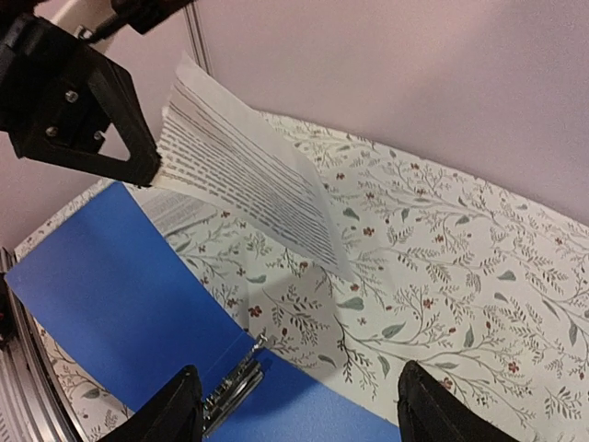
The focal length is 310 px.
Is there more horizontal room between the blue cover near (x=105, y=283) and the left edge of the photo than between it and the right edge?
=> no
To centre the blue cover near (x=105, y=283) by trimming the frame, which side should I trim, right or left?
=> right
